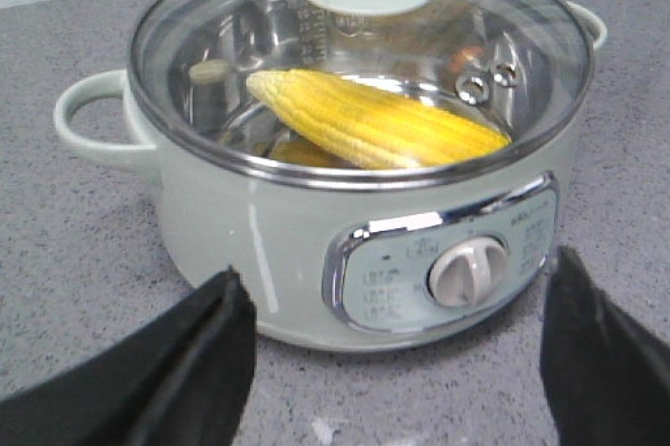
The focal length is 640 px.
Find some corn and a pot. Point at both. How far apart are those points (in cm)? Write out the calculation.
Corn: at (379, 129), depth: about 35.2 cm
Pot: at (353, 257), depth: about 26.9 cm
Gap in the image plane: about 6.0 cm
Depth gap = 35.2 - 26.9 = 8.3 cm
Straight-line distance = sqrt(gap in the image plane^2 + depth gap^2) = sqrt(6.0^2 + 8.3^2) = 10.2 cm
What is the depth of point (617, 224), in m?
0.430
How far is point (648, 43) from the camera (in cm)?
61.7
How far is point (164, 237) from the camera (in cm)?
34.1
